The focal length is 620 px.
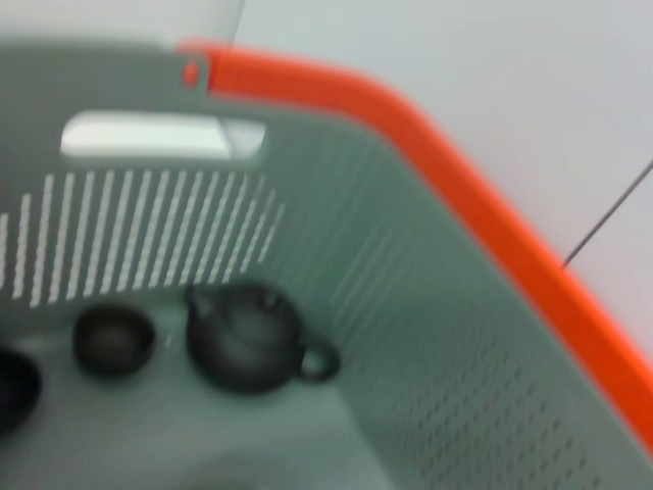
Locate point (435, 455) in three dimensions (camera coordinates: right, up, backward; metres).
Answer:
(0.063, -0.128, -0.382)

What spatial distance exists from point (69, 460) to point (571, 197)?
330 mm

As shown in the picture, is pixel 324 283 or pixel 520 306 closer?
pixel 520 306

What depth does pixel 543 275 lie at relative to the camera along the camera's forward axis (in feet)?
1.03

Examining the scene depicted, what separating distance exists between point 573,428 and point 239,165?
0.23 metres

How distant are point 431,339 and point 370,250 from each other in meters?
0.07

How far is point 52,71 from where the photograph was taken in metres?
0.27

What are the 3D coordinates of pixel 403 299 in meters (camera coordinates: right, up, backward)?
(0.045, -0.033, -0.391)

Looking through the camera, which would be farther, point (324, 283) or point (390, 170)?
point (324, 283)

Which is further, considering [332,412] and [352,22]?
[352,22]

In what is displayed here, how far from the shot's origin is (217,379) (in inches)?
15.67

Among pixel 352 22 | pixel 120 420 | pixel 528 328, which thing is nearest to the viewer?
pixel 528 328

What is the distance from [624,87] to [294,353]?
0.26 metres

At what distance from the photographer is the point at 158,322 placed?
1.395 ft

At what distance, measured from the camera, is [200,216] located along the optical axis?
1.263 feet

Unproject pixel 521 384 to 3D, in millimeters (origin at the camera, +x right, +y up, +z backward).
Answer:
(99, -72, -328)

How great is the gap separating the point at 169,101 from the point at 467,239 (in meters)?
0.17

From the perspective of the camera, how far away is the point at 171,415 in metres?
0.39

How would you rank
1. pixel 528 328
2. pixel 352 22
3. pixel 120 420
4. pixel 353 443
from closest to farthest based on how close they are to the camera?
pixel 528 328 → pixel 120 420 → pixel 353 443 → pixel 352 22

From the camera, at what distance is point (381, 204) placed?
0.39 metres

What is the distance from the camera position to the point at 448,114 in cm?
46.2

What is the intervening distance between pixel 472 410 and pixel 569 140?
17.6 cm

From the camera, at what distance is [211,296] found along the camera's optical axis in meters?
0.42
